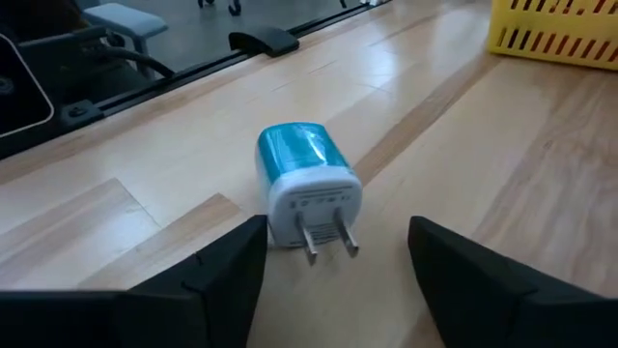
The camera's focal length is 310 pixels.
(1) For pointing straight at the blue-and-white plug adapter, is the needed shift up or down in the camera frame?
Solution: Up
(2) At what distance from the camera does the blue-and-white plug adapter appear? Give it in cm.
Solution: 8.9 cm
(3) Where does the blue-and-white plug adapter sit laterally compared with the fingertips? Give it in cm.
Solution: 1.0 cm left
